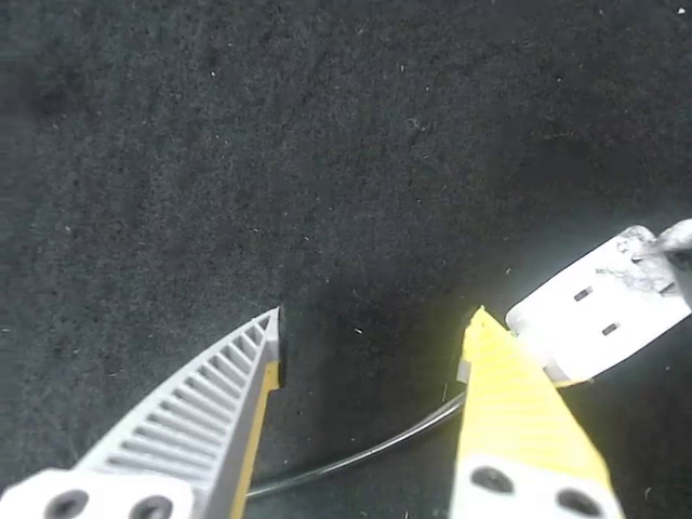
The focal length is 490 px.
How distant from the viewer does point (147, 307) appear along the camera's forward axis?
5.85 inches

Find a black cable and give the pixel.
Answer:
(357, 455)

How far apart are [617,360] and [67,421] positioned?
0.521 ft

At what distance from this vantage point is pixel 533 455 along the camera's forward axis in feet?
0.269

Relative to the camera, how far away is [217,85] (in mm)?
157

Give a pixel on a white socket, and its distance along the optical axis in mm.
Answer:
(600, 314), 143 mm

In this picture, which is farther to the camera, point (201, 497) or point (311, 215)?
point (311, 215)

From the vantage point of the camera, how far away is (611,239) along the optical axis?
0.149m

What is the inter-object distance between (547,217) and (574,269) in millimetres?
19

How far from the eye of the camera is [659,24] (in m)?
0.168

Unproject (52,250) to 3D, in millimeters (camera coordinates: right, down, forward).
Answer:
(-84, 0, 149)

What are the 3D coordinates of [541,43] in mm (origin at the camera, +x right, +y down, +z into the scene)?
(70, -69, 165)

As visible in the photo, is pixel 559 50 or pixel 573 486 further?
pixel 559 50

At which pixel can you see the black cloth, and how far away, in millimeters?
(271, 130), 156 millimeters

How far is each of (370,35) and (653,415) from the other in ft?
0.495

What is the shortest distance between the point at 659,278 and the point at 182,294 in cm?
13.9

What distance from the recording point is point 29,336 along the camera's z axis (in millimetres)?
146

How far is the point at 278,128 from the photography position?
6.16 inches

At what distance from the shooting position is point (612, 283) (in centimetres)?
14.4
